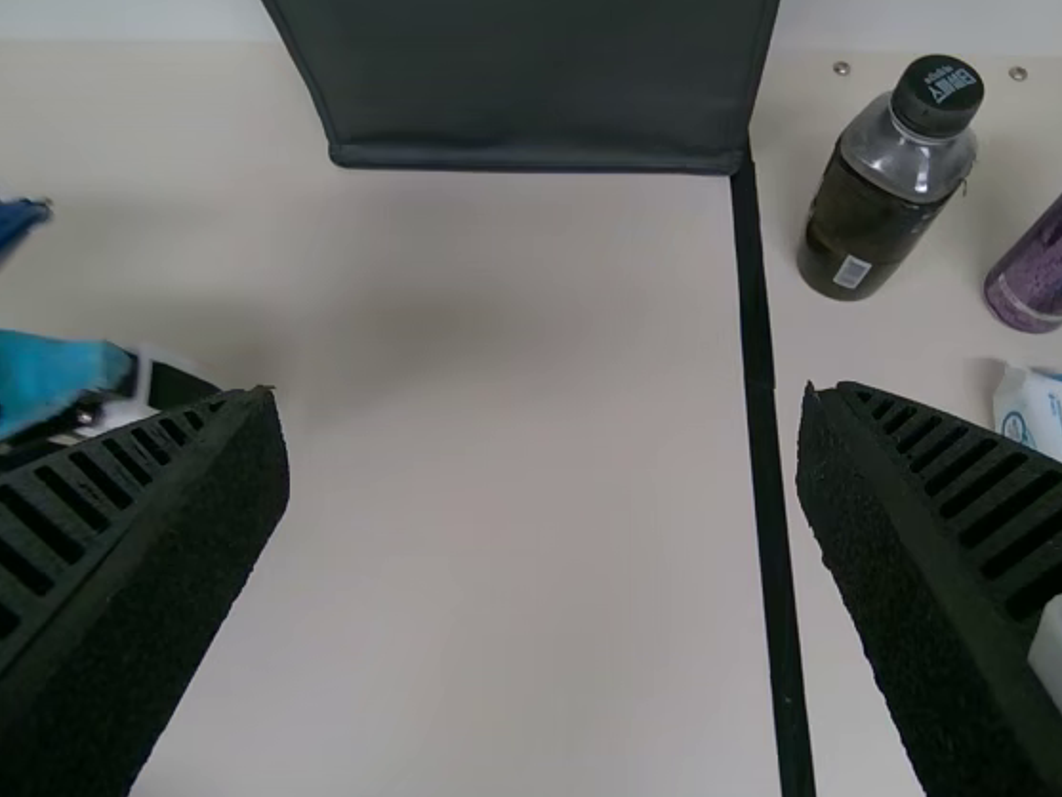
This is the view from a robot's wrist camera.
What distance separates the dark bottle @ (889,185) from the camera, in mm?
398 millimetres
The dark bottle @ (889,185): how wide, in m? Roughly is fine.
0.07 metres
